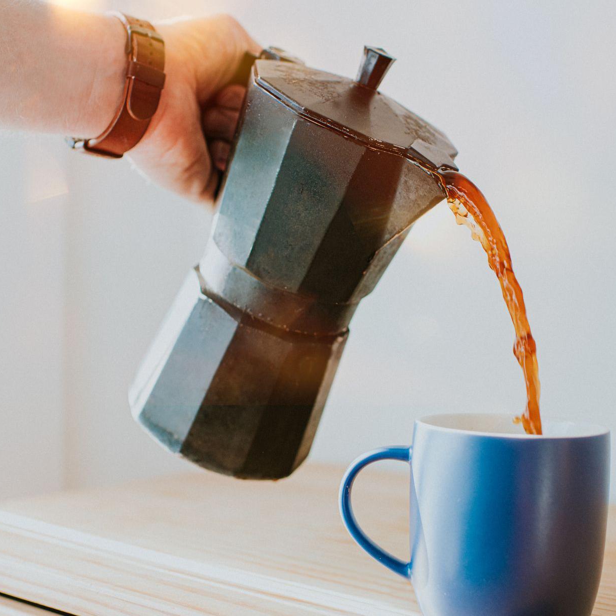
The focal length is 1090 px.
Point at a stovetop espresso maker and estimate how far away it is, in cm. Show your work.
Pixel: (287, 264)
Edge pixels: (202, 465), (379, 51)
Span in the image = sqrt((379 - 202)**2 + (465 - 51)**2) = 450 px
Physical span ~ 19.9 cm
Depth = focal length * physical span / span in the image = 1090 * 19.9 / 450 = 48.2 cm
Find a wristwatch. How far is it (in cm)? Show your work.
Pixel: (134, 92)
Edge pixels: (111, 157), (151, 24)
Span in the image = sqrt((151 - 111)**2 + (157 - 24)**2) = 139 px
Physical span ~ 6.8 cm
Depth = focal length * physical span / span in the image = 1090 * 6.8 / 139 = 53.3 cm
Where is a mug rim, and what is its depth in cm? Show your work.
Pixel: (572, 424)
Edge pixels: (414, 422), (607, 433)
Span in the image = sqrt((607 - 414)**2 + (433 - 422)**2) = 193 px
Physical span ~ 7.7 cm
Depth = focal length * physical span / span in the image = 1090 * 7.7 / 193 = 43.5 cm
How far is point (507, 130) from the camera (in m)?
0.698
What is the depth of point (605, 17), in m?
0.655
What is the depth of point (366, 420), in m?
0.770
